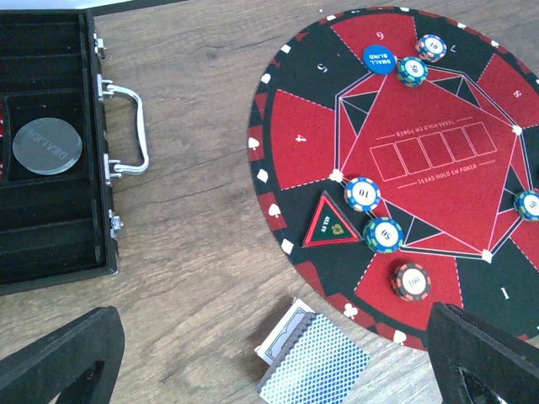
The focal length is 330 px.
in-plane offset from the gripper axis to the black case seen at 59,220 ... 0.206 m left / 0.074 m down.
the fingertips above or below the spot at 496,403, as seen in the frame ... Above.
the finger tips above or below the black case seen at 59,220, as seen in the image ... Below.
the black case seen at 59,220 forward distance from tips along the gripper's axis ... 0.206 m.
